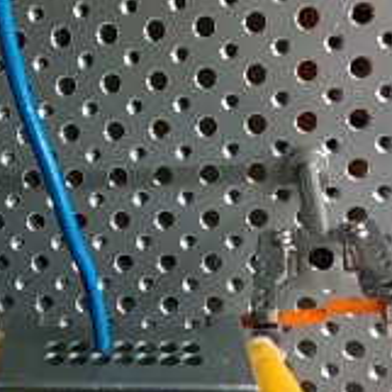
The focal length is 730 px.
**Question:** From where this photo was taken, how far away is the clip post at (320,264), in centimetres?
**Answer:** Approx. 19.9 centimetres

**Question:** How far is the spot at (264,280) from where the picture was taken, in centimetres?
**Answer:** Approx. 17.0 centimetres

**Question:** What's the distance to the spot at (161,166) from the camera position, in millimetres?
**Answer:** Approx. 320 millimetres

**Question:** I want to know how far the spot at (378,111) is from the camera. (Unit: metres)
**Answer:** Approx. 0.305 metres

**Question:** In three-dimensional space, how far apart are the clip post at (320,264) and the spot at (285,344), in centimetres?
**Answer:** Approx. 14.2 centimetres

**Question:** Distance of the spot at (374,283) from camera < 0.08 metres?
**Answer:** No

